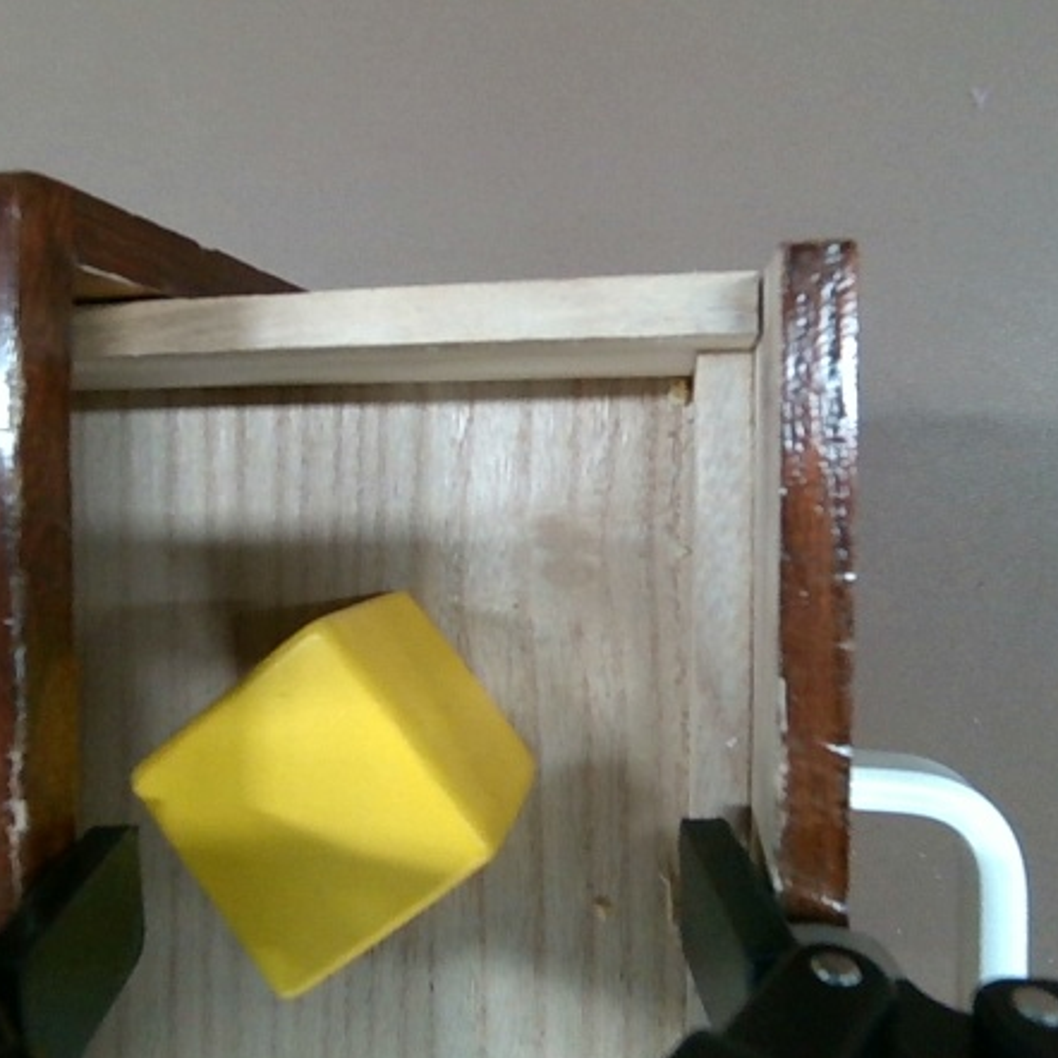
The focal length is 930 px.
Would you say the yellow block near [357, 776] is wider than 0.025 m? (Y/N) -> Y
